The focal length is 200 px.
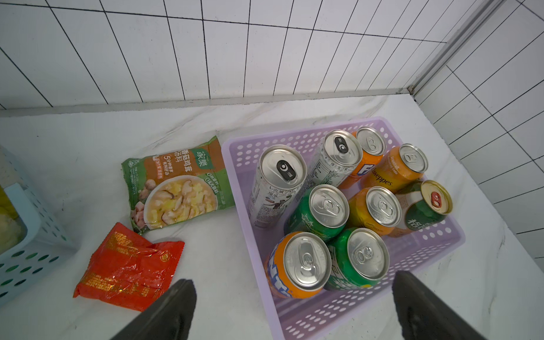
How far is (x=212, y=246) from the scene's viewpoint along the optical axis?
0.974 feet

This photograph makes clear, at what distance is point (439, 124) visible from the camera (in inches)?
23.12

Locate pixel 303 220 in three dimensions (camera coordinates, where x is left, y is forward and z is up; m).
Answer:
(-0.040, 0.241, -0.058)

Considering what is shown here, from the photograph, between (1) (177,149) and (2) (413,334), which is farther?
(1) (177,149)

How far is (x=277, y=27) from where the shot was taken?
1.232ft

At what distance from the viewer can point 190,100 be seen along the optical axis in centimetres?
43.7

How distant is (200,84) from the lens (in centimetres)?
42.2

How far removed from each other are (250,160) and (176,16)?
0.239m

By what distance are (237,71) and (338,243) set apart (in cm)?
37.0

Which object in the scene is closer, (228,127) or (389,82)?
(228,127)

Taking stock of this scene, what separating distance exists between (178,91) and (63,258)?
1.019ft

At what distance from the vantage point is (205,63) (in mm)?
391

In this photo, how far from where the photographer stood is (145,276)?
0.253m

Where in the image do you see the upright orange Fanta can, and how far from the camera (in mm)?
(302, 265), 202 mm

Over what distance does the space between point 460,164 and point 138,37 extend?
773mm

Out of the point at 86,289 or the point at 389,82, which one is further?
the point at 389,82

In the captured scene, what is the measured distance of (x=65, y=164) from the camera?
31.2 centimetres

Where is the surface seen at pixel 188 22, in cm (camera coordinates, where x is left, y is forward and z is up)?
(13.4, 33.0, 22.2)
